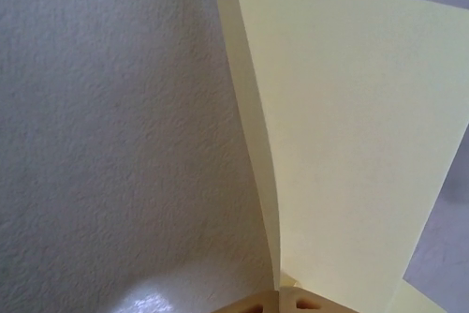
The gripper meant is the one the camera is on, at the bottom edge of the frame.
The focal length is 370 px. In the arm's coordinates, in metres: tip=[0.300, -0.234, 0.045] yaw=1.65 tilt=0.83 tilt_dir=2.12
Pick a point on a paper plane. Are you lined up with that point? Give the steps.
Paper plane: at (353, 156)
Spot straight below the gripper: (212, 271)
Error right in the picture ≈ 0.072 m
Error up in the picture ≈ 0.033 m
Picture right, in the arm's axes = (cos(yaw), sin(yaw)) = (cos(1.65), sin(1.65)) = (-0.079, 0.997)
Picture up, in the arm's axes = (-sin(yaw), cos(yaw)) = (-0.997, -0.079)
Move = error right × picture right + error up × picture up = 0.072 × (-0.079, 0.997) + 0.033 × (-0.997, -0.079) = (-0.039, 0.069) m
Goal = tip + move = (0.300, -0.234) + (-0.039, 0.069) = (0.261, -0.165) m
Length of the move = √((-0.039)² + 0.069²) = 0.079 m
Lined up (within 0.02 m)? 0.079 ≥ 0.02, so no
